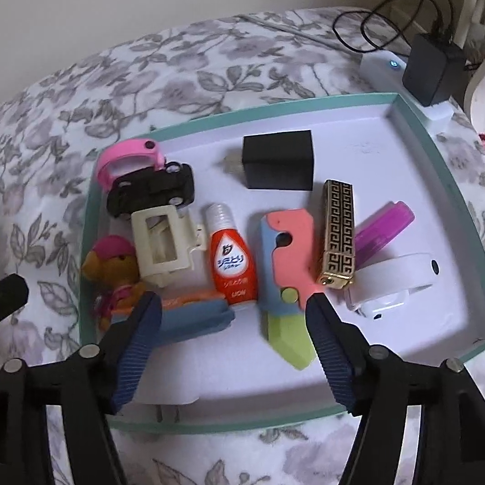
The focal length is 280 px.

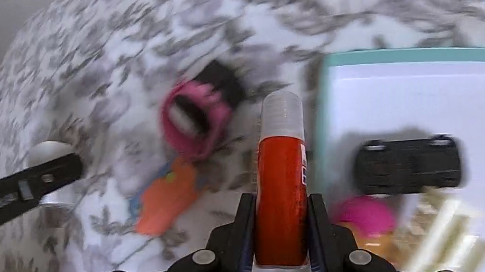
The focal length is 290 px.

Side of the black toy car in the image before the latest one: left.
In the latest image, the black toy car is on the right.
